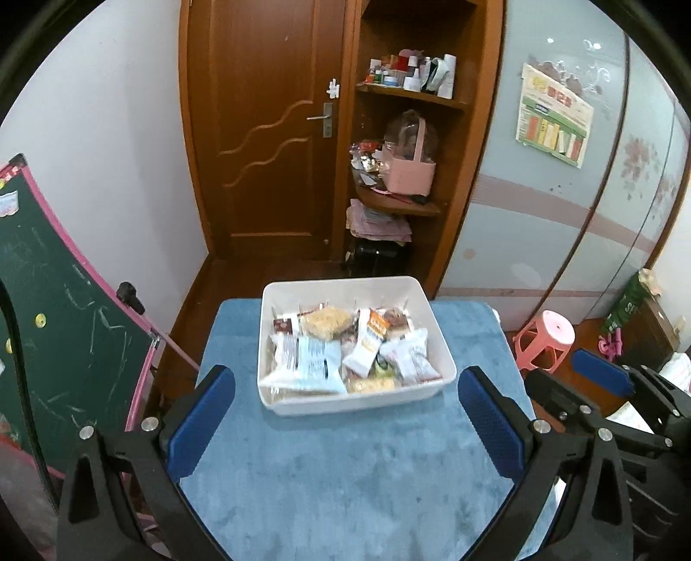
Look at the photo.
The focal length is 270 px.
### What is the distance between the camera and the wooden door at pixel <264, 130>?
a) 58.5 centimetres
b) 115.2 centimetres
b) 115.2 centimetres

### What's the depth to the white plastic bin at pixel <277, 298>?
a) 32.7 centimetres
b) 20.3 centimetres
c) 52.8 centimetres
c) 52.8 centimetres

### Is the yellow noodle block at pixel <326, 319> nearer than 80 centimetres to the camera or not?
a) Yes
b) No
a) Yes

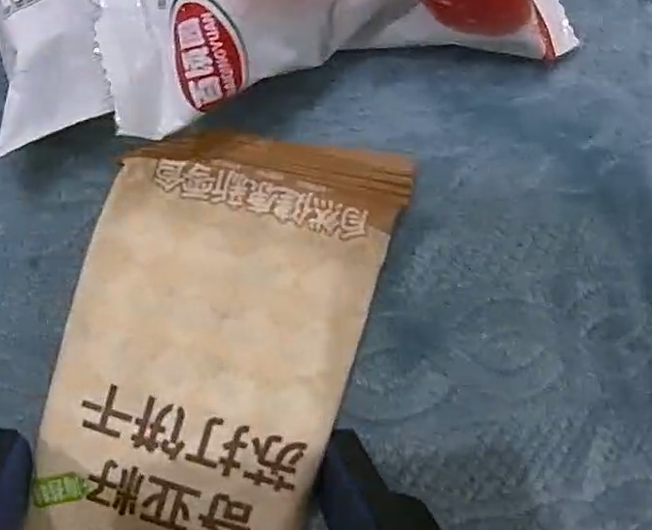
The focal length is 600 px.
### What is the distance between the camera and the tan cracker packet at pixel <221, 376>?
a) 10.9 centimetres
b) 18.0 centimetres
a) 10.9 centimetres

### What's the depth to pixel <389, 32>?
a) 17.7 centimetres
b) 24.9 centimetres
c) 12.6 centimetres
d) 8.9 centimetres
c) 12.6 centimetres

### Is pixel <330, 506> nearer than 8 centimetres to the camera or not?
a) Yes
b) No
b) No

